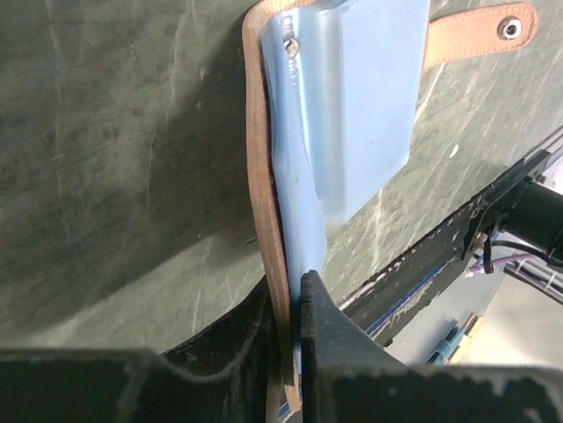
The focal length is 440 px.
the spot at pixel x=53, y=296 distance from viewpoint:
12 centimetres.
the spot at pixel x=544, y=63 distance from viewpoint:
35 centimetres.
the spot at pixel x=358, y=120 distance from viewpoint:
16 centimetres.
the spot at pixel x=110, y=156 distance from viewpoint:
12 centimetres.
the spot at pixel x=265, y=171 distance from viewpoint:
11 centimetres.
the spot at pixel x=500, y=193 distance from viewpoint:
44 centimetres.
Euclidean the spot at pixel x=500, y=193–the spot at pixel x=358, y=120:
34 centimetres.
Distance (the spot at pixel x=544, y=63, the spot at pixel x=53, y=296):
39 centimetres.
